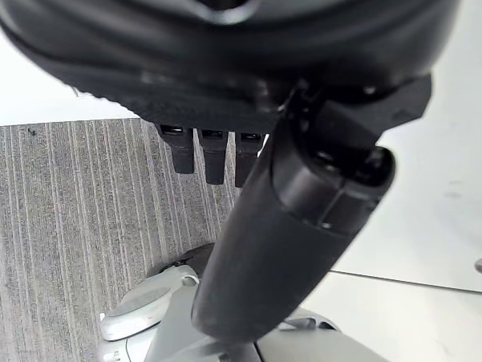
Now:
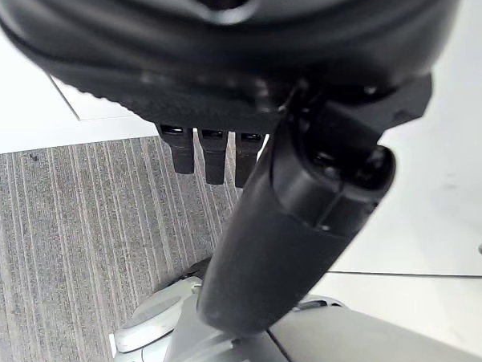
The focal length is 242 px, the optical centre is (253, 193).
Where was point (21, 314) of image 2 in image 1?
[14, 288]
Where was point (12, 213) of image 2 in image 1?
[8, 187]
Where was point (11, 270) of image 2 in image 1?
[6, 244]
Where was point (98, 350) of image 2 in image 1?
[88, 328]
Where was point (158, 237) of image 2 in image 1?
[154, 221]
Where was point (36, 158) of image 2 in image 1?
[34, 133]
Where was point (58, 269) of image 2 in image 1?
[53, 246]
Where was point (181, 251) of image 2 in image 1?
[176, 237]
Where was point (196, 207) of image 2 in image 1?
[193, 193]
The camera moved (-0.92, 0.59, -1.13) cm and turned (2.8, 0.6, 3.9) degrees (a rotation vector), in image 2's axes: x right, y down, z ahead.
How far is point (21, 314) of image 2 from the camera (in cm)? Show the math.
Match in image 1: (14, 288)
Lens distortion: small
With the camera's turn undone = (14, 288) rotated by (-2.8, -0.6, -3.9) degrees = (11, 320)
Disparity in x = 11 - 21 = -10 px
Pixels from centre = 11 - 253 = -242 px
Depth = (focal length · move right - pixels from centre · move ahead) / disparity = (242 · (-0.92) - (-242) · (-1.13)) / (-10) = (-222.64 - 273.46) / (-10) = -496.1 / (-10) = 49.6 cm
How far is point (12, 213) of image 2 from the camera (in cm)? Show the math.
Match in image 1: (8, 187)
Lens distortion: small
With the camera's turn undone = (8, 187) rotated by (-2.8, -0.6, -3.9) degrees = (3, 216)
Disparity in x = 3 - 12 = -9 px, too small to triangulate
Depth ≈ 53.5 cm
